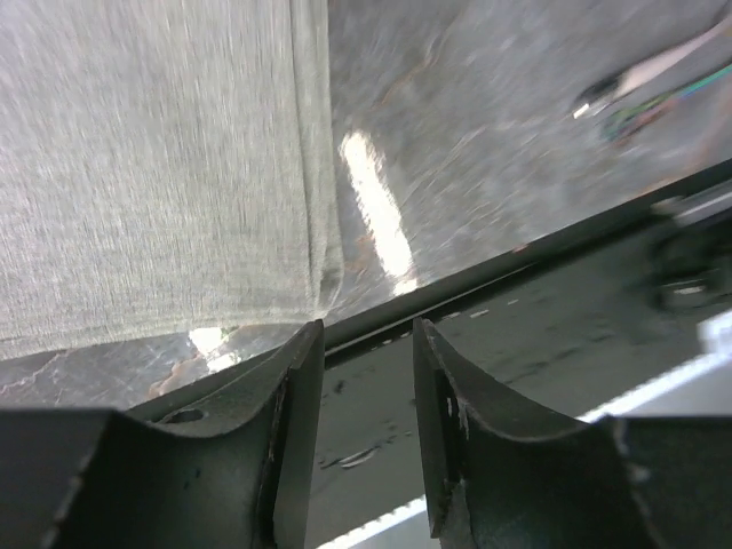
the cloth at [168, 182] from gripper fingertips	137 mm.
